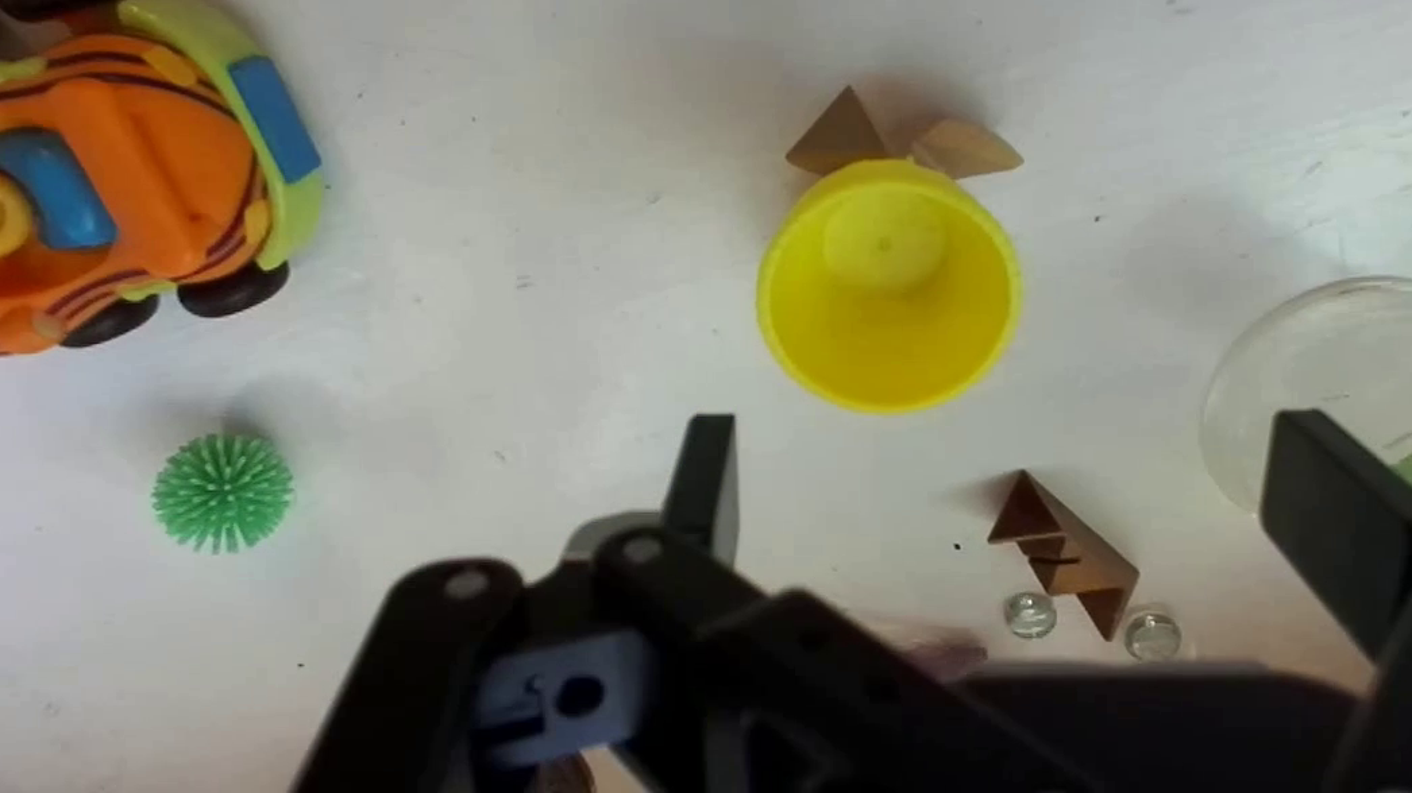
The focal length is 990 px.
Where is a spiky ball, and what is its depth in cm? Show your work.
Pixel: (224, 494)
Edge pixels: (188, 441), (261, 541)
Apparent size = √((261 − 188)² + (541 − 441)²) = 124 px
Real size ≈ 3.9 cm
Depth = focal length × real size ÷ apparent size = 990 × 3.9 ÷ 124 = 31.1 cm
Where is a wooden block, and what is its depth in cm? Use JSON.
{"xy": [840, 135], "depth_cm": 24.6}
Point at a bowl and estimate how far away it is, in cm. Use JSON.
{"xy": [888, 294], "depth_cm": 25.3}
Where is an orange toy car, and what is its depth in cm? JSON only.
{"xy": [128, 178], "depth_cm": 22.9}
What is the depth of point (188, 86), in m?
0.240
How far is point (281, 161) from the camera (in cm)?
26.2
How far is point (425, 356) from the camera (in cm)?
31.9
